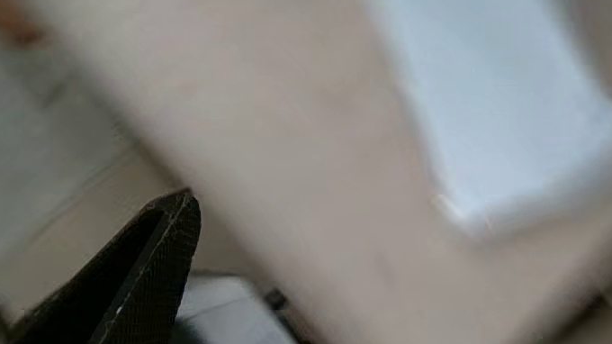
Seen from the camera, the surface at <530, 101> lies at a depth of 276 mm.
Between the surface at <384, 187> and the surface at <143, 48>, the one more in the foreground is the surface at <384, 187>.
Measured from the camera, the surface at <362, 165> is 280 mm away.
The surface at <272, 58> has a depth from the camera of 321 mm.
The camera depth at the surface at <445, 287> is 241 mm.
